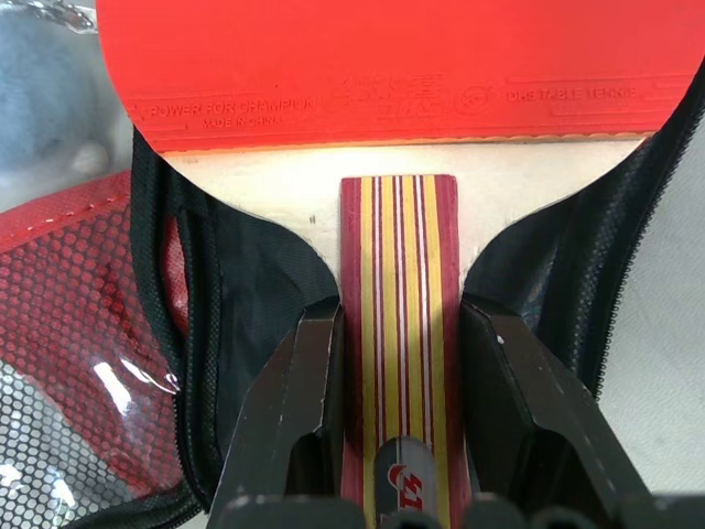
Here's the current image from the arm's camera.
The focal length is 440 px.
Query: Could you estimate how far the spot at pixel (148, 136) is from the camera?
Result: 0.099 meters
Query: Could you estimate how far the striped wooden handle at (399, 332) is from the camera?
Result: 0.086 meters
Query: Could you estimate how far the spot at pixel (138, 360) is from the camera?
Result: 0.143 meters
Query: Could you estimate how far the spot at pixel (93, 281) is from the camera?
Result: 0.143 meters
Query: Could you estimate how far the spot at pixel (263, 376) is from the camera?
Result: 0.068 meters
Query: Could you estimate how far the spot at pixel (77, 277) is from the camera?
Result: 0.144 meters
